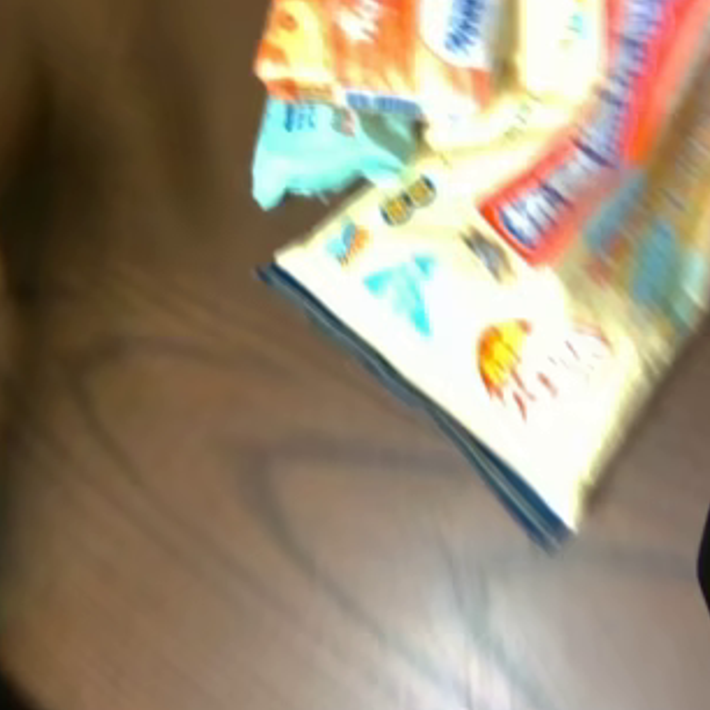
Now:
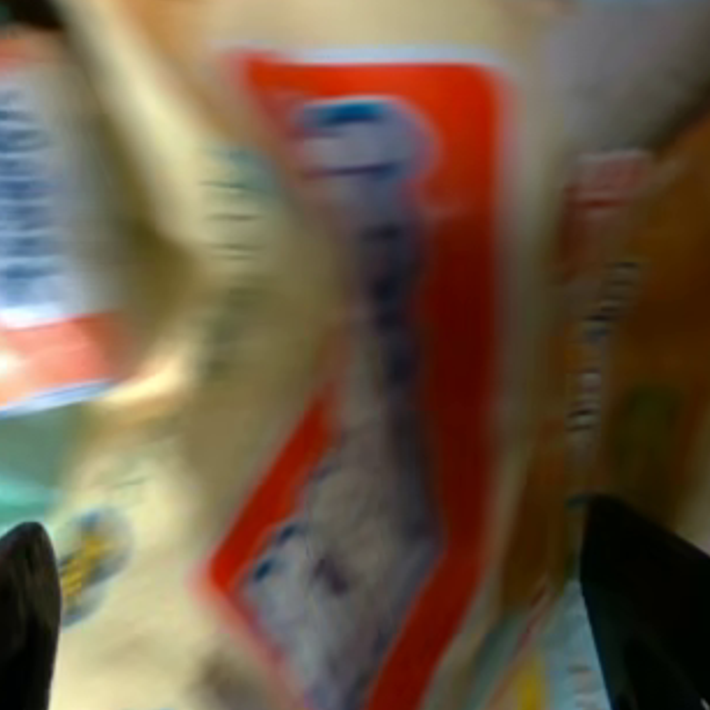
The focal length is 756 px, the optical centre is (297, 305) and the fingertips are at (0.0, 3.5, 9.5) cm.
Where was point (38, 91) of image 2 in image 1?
out of view
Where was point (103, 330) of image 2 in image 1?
[480, 78]
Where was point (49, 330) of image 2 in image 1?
[465, 70]
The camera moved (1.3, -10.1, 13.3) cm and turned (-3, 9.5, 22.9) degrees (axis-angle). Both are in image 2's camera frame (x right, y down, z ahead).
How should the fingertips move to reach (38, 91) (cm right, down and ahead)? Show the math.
Same point in image 1: out of view, so can't triangulate
Depth by eye ≈ 10.9 cm
Right of the camera = (x - centre x) × depth / focal length = (38 - 297) × 10.9 / 756 = -3.7 cm
Down from the camera = (y - centre y) × depth / focal length = (91 - 305) × 10.9 / 756 = -3.1 cm
From the fingertips = (right, down, depth) - fingertips = (-3.7, -3.1, 10.9) - (0.0, 3.5, 9.5) = (-3.7, -6.6, 1.4) cm
Between the fingers? no
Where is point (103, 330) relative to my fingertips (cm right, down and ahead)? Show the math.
Same point in image 1: (480, 78)
Lens distortion: small
Corrected for the turn = (480, 78) rotated by (3, -9.5, -22.9) degrees = (247, 10)
Shift in y = 10 - 330 = -320 px
Pixels from centre = 10 - 305 = -295 px
Depth = (focal length × move down - pixels from centre × move ahead) / shift = (756 × (-10.1) - (-295) × 13.3) / (-320) = (-7635.6 - (-3923.5)) / (-320) = -3712.1 / (-320) = 11.6 cm
Right of the camera = (x - centre x) × depth / focal length = (103 - 297) × 11.6 / 756 = -3.0 cm
Down from the camera = (y - centre y) × depth / focal length = (330 - 305) × 11.6 / 756 = 0.4 cm
From the fingertips = (right, down, depth) - fingertips = (-3.0, 0.4, 11.6) - (0.0, 3.5, 9.5) = (-3.0, -3.1, 2.1) cm
Between the fingers? no
